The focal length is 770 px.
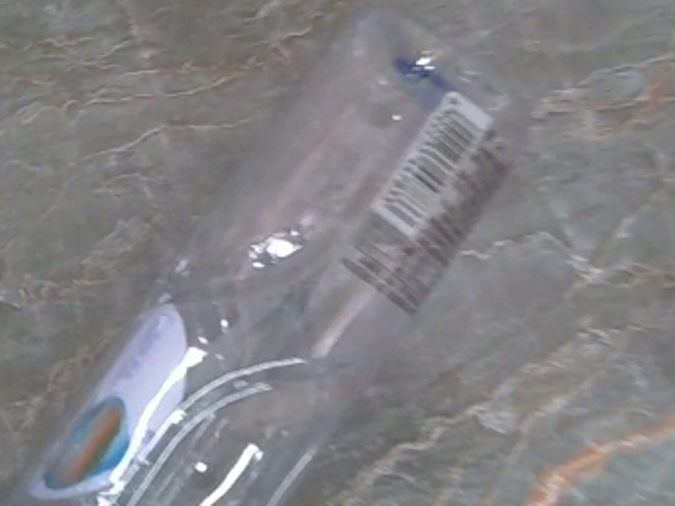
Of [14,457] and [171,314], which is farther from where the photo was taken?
[14,457]

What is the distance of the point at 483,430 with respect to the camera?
21.1 centimetres

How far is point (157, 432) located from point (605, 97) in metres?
0.150

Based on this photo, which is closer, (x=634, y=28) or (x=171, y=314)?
(x=171, y=314)

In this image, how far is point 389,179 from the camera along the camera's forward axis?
0.161 m

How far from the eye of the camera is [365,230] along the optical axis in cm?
16.1

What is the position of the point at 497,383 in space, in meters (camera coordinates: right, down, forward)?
(0.043, 0.036, 0.212)

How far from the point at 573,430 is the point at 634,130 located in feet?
0.277

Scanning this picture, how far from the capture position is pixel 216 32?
218 millimetres

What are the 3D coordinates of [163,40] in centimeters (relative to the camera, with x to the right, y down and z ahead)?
(-4.9, -6.0, 21.8)

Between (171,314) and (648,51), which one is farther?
(648,51)

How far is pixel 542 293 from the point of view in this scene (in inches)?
8.43

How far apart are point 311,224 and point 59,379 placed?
96 millimetres

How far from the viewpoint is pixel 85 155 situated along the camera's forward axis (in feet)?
0.706

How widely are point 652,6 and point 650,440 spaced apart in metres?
0.120

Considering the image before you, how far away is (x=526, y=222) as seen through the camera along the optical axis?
0.707 feet

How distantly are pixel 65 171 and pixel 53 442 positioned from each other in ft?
0.257

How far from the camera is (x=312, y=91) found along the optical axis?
0.172 metres

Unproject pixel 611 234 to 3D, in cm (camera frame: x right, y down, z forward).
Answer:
(7.5, -0.5, 21.6)

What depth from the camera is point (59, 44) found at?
21.8cm

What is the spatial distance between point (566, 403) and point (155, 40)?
0.153 m
